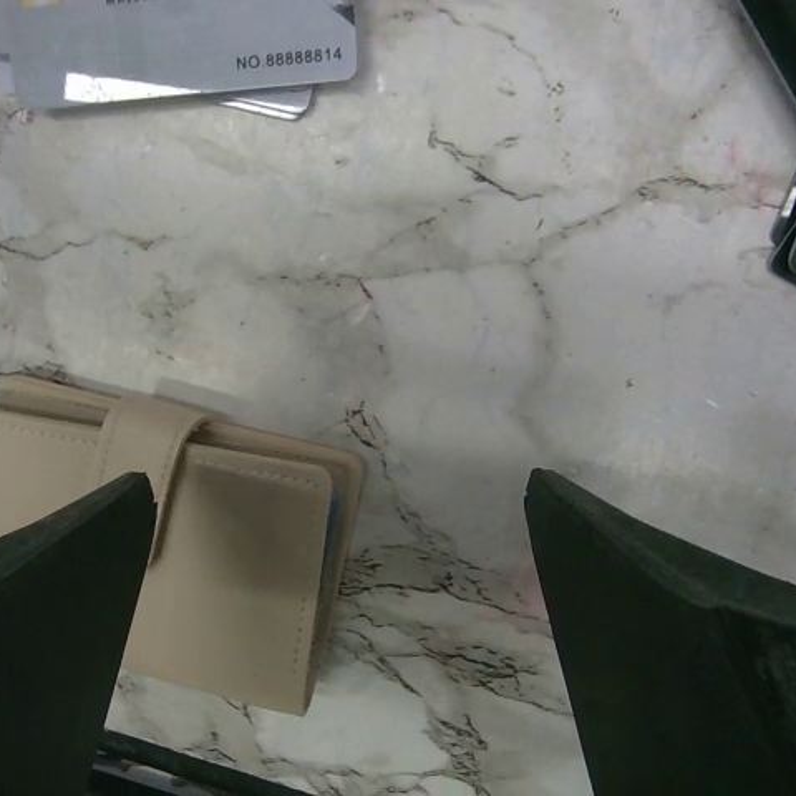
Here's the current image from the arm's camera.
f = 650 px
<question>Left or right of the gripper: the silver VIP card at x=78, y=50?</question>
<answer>left</answer>
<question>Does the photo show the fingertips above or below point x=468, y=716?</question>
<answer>above</answer>
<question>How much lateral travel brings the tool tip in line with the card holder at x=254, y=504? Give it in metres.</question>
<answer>left 0.022 meters</answer>
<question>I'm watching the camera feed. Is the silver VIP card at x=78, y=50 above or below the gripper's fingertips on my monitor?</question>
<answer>above</answer>
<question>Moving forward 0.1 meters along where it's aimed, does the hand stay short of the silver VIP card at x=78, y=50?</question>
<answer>nope</answer>
